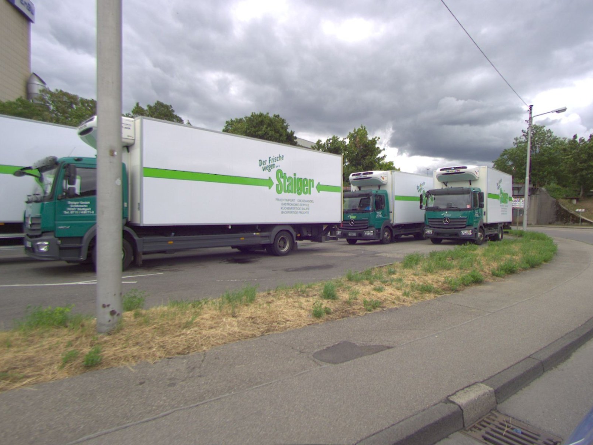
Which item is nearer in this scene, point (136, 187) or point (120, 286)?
point (120, 286)

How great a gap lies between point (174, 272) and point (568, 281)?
869cm

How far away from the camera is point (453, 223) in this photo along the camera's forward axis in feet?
53.0

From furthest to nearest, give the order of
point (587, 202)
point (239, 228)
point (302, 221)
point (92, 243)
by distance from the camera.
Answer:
1. point (587, 202)
2. point (302, 221)
3. point (239, 228)
4. point (92, 243)

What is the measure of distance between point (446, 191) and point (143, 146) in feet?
42.1

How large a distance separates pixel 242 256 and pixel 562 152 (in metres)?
68.2

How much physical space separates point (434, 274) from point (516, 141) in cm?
6981

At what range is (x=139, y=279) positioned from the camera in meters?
7.95

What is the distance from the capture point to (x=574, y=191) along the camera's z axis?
5161cm

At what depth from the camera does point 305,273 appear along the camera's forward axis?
847 cm

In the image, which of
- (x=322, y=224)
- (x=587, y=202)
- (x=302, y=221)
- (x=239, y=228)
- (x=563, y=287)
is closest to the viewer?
(x=563, y=287)

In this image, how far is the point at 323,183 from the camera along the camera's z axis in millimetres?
13831

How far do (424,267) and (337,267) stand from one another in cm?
226

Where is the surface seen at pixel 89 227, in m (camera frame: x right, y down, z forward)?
(-4.67, 0.10, 8.56)

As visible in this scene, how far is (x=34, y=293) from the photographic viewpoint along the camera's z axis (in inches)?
255

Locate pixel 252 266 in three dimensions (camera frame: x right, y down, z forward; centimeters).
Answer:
(-117, 111, 986)

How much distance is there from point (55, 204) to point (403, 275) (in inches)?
294

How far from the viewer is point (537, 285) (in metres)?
6.91

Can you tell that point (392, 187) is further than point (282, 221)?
Yes

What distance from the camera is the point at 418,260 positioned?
9.41 metres

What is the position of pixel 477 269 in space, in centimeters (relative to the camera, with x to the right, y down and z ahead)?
(407, 102, 807)

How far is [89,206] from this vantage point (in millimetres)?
8607

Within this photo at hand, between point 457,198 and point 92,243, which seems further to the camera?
point 457,198
